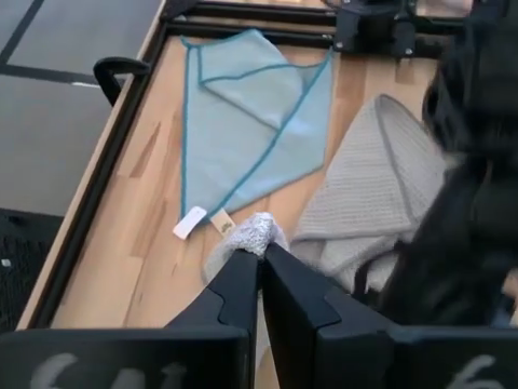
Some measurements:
Query: Edge to edge, how wide is the light blue towel near (258, 97) (inches)?
Result: Looks like 8.9 in.
Query: Which one is farther, camera-wise: the light blue towel near (258, 97) or the thin grey waffle-weave microfiber towel near (373, 198)?
Result: The light blue towel, it's more distant.
Query: Estimate, in the real 3D scene, the distance from the white tag near (195, 215) to the light blue towel near (258, 97). I need it in inches.
Result: I'd say 8.7 in.
Query: I want to know how far the white tag near (195, 215) is from the camera. I need it in inches.
Result: Somewhere near 19.4 in.
